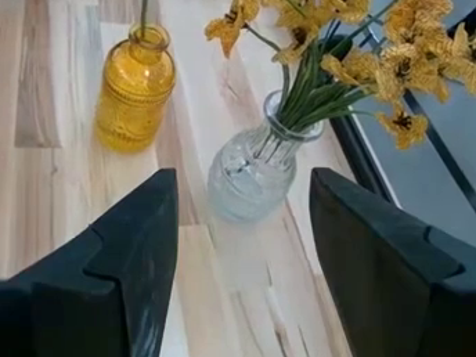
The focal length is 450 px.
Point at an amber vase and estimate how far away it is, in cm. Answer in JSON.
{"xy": [139, 64], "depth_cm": 37.8}
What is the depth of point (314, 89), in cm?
29.5
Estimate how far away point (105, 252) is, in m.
0.06
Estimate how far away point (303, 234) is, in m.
0.44
